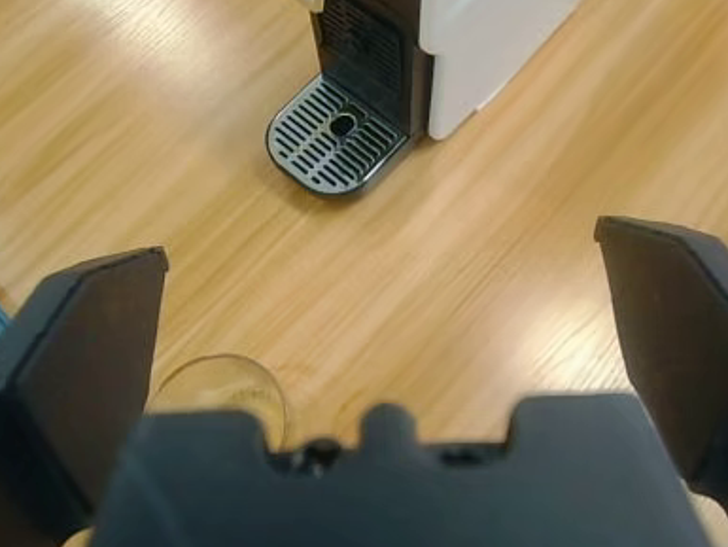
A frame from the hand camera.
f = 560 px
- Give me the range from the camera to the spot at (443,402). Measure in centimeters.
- 35.1 centimeters
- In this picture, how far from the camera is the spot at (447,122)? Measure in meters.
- 0.394 meters
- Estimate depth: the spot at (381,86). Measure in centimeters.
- 36.7 centimeters
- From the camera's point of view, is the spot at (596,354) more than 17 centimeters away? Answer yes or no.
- yes
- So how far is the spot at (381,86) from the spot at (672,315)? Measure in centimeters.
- 30.6 centimeters
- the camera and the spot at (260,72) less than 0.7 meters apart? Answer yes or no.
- yes
